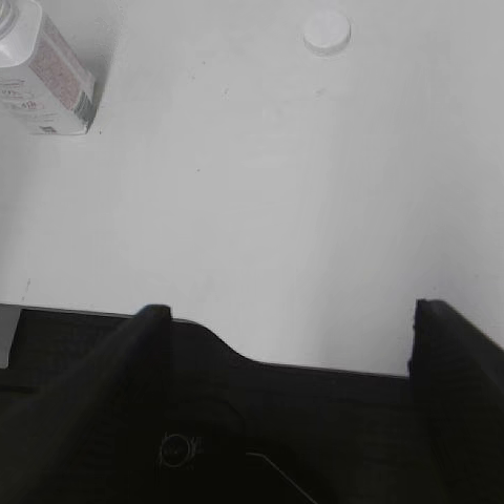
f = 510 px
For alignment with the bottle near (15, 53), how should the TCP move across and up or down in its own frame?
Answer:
0.184 meters to the left, 0.038 meters up
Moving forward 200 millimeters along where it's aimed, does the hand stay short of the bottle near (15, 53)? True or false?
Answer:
true
